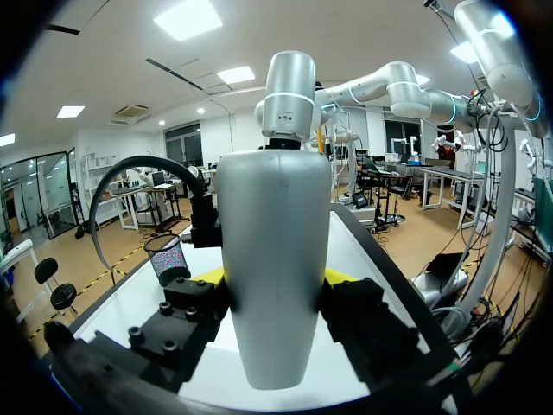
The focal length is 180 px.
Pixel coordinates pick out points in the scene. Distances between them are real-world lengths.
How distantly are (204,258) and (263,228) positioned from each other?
437 mm

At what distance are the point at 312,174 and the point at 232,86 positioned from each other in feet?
13.526

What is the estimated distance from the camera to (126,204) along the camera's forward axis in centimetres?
373.6

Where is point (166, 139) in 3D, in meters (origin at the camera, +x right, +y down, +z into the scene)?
(-3.886, -2.216, 5.360)

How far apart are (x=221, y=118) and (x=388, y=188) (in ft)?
16.490

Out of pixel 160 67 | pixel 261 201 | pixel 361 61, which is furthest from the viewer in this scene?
pixel 361 61

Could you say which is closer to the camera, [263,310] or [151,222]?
[263,310]

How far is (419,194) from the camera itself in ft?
9.540

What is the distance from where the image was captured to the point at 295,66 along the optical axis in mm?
279

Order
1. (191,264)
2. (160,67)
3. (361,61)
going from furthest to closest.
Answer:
(361,61)
(160,67)
(191,264)

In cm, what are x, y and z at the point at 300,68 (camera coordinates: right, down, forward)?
(4.7, -25.8, 28.2)

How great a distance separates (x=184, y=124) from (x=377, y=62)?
575.6 centimetres

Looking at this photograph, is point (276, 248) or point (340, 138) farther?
point (340, 138)

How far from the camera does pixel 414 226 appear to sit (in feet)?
6.725

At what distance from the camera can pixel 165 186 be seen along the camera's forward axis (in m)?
2.520

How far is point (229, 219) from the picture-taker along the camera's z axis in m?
0.078

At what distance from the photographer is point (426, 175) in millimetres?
2375

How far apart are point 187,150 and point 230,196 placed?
631.8cm

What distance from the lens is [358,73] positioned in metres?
2.708

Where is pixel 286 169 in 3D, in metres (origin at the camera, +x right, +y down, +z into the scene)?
(0.004, -0.012, 0.069)

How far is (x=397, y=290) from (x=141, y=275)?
0.577 metres

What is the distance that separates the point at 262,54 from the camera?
2.115 m
